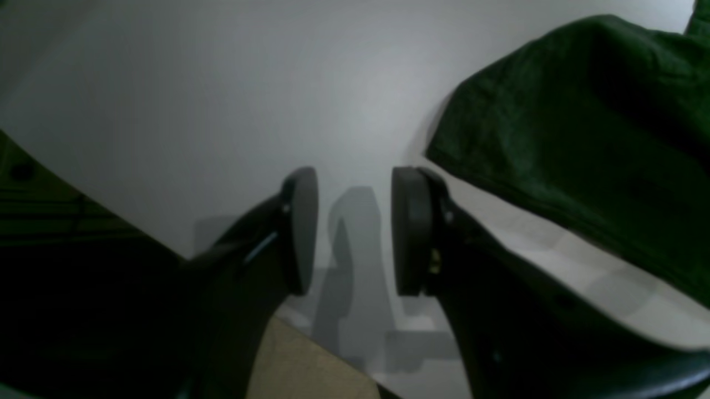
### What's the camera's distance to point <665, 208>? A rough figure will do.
150 millimeters.

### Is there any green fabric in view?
Yes, a dark green cloth lies on the right.

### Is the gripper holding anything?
No, the space between its fingers is empty.

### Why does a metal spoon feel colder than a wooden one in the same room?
Metal conducts heat away from your hand faster than wood does.

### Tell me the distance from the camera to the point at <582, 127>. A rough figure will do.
157 millimeters.

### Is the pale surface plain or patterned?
Plain, with soft shadows

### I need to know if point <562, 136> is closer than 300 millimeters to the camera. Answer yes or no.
Yes.

